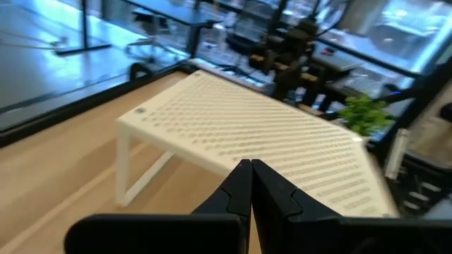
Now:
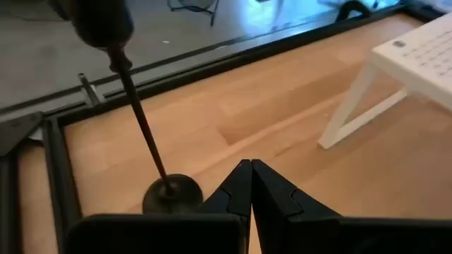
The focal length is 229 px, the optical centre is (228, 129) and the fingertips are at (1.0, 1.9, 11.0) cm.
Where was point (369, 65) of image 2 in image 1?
[120, 132]
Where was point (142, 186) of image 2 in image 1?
out of view
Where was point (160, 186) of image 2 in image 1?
out of view
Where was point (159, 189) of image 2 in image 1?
out of view
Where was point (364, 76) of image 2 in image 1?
[122, 142]
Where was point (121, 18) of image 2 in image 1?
out of view
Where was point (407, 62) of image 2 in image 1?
[145, 125]
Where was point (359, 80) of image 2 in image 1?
[120, 146]
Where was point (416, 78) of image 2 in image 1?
[152, 138]
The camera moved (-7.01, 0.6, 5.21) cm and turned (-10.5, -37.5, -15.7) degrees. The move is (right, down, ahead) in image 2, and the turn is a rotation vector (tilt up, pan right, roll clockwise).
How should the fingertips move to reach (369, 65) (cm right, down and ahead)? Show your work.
Match in image 1: (120, 132)
Lens distortion: small
Without the rotation = (120, 132) rotated by (10.5, 37.5, 15.7) degrees = (285, 82)
Shift in x = 285 − 369 = -84 px
Pixels from centre = 285 − 228 = 57 px
Depth = (focal length × move right − pixels from centre × move ahead) / shift = (229 × (-7.01) − 57 × 5.21) / (-84) = (-1605.29 − 296.97) / (-84) = -1902.26 / (-84) = 22.6 cm
Right of the camera = (x − centre x) × depth / focal length = (369 − 228) × 22.6 / 229 = 13.9 cm
Down from the camera = (y − centre y) × depth / focal length = (65 − 129) × 22.6 / 229 = -6.3 cm
Offset = (right, down, depth) − fingertips = (13.9, -6.3, 22.6) − (1.0, 1.9, 11.0) = (12.9, -8.2, 11.6) cm
Between the fingers? no
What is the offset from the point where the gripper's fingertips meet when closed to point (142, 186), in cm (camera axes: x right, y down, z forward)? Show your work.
Match in image 1: out of view, so can't triangulate
Depth ≈ 28.1 cm
Right of the camera = (x − centre x) × depth / focal length = (142 − 228) × 28.1 / 229 = -10.6 cm
Down from the camera = (y − centre y) × depth / focal length = (186 − 129) × 28.1 / 229 = 7.0 cm
Offset = (right, down, depth) − fingertips = (-10.6, 7.0, 28.1) − (1.0, 1.9, 11.0) = (-11.6, 5.1, 17.1) cm
Between the fingers? no
